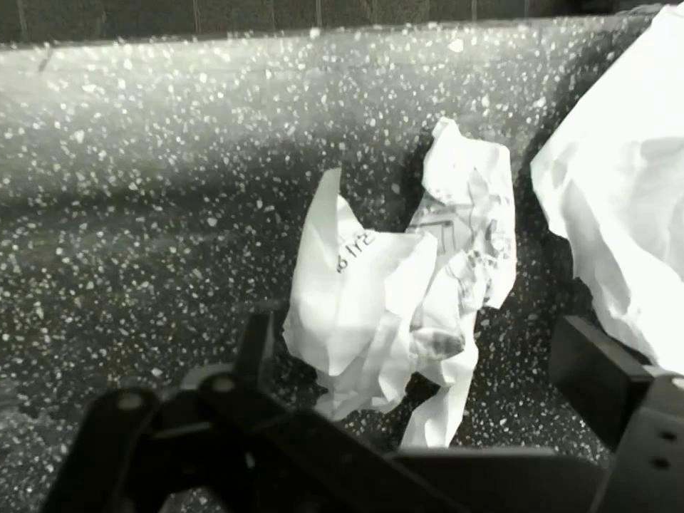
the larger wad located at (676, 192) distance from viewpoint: 21.7 centimetres
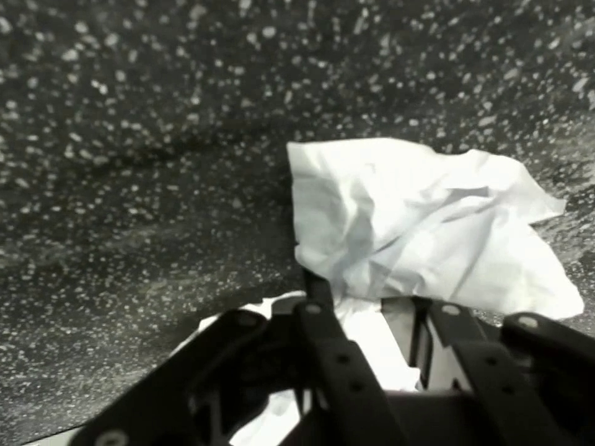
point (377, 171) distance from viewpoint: 13.7 centimetres
